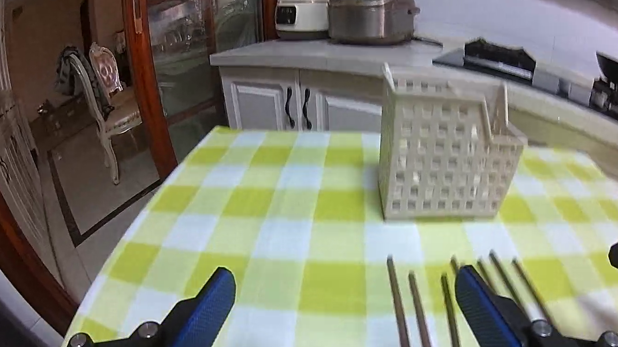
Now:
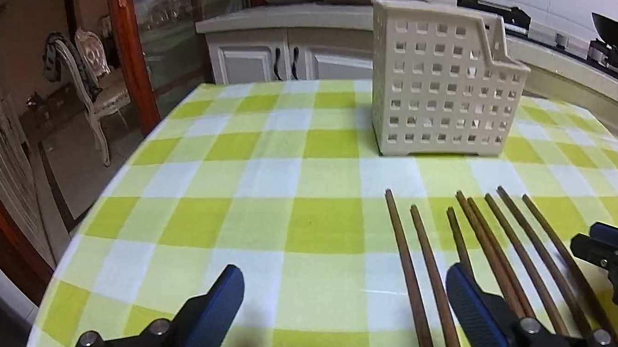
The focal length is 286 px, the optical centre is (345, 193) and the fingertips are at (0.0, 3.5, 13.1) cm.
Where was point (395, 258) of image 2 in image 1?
[392, 321]
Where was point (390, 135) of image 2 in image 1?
[394, 205]
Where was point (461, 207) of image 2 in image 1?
[454, 272]
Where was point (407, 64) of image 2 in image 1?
[412, 141]
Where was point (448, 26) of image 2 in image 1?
[452, 106]
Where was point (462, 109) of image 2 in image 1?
[461, 180]
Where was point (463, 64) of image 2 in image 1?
[464, 140]
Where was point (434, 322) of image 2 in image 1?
out of view
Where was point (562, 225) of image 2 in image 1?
[548, 288]
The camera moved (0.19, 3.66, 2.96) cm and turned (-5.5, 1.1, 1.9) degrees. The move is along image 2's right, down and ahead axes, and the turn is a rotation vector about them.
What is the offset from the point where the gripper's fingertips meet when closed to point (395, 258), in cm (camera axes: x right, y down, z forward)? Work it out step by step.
Match in image 1: (392, 321)
Lens distortion: too large to triangulate
Depth by eye ≈ 19.4 cm
Right of the camera ≈ 3.5 cm
Down from the camera ≈ 4.6 cm
From the fingertips = (right, down, depth) - fingertips = (3.5, 4.6, 19.4) - (0.0, 3.5, 13.1) = (3.5, 1.1, 6.3) cm
Between the fingers? no
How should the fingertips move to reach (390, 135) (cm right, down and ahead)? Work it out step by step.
Match in image 1: (394, 205)
Lens distortion: small
Without the rotation = (394, 205) rotated by (5.5, -1.1, -1.9) degrees = (388, 176)
Disparity in y = 176 - 135 = 41 px
Pixels from centre = 176 - 193 = -17 px
Depth = (focal length × move down - pixels from centre × move ahead) / disparity = (286 × 3.66 - (-17) × 2.96) / 41 = (1046.76 - (-50.32)) / 41 = 1097.08 / 41 = 26.8 cm
Right of the camera = (x - centre x) × depth / focal length = (390 - 345) × 26.8 / 286 = 4.2 cm
Down from the camera = (y - centre y) × depth / focal length = (135 - 193) × 26.8 / 286 = -5.4 cm
From the fingertips = (right, down, depth) - fingertips = (4.2, -5.4, 26.8) - (0.0, 3.5, 13.1) = (4.2, -8.9, 13.7) cm
Between the fingers? no
